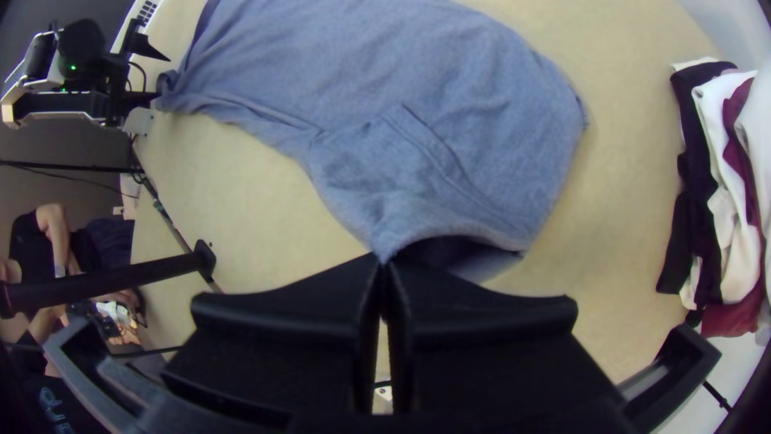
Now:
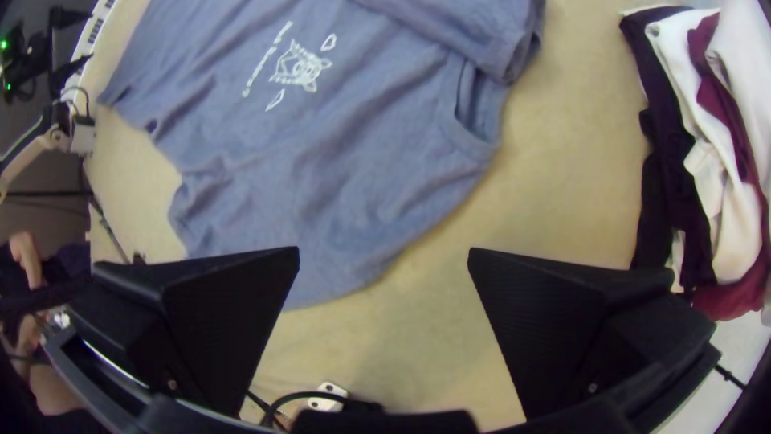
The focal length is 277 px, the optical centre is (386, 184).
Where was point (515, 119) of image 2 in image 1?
[587, 154]
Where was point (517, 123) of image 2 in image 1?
[588, 158]
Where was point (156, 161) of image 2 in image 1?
[236, 152]
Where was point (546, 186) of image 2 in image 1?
[604, 211]
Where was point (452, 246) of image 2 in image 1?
[531, 254]
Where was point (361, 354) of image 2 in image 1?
hidden
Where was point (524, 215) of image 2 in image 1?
[586, 233]
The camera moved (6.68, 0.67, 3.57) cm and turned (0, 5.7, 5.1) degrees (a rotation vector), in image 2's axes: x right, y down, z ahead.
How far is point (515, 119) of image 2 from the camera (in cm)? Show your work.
Match in image 1: (587, 154)
Lens distortion: too large to triangulate
Estimated depth: about 19.7 cm
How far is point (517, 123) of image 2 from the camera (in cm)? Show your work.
Match in image 1: (588, 158)
Lens distortion: too large to triangulate
Estimated depth: about 19.6 cm
